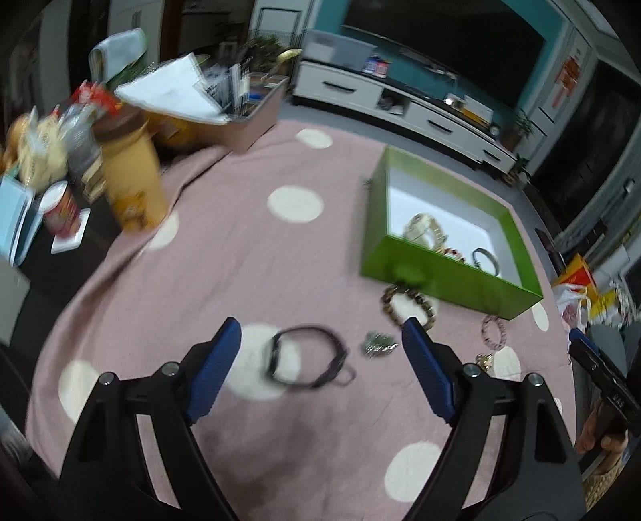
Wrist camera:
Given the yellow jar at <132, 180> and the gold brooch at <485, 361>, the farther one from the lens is the gold brooch.
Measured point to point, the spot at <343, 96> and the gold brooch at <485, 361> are 180.0 cm apart.
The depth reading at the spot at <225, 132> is 32.7 cm.
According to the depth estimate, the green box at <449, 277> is 24.8 cm from the camera.
